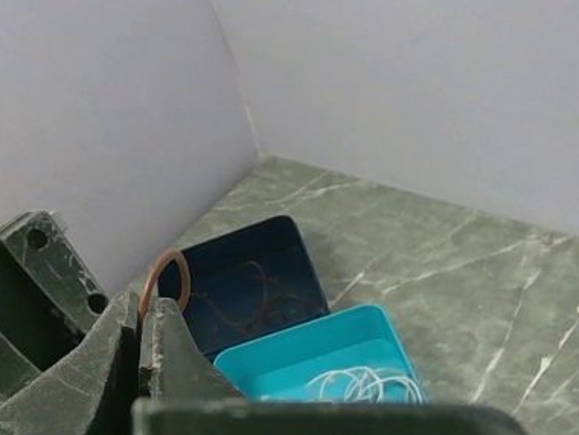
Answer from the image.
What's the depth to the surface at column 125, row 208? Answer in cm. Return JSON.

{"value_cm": 89.2}

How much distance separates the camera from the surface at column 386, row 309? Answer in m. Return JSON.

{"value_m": 0.754}

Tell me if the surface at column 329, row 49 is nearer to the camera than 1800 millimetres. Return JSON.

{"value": true}

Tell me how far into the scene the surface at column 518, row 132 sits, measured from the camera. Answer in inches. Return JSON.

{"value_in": 28.9}

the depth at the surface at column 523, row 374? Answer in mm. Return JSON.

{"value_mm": 654}

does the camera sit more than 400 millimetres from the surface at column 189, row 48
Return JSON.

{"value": true}

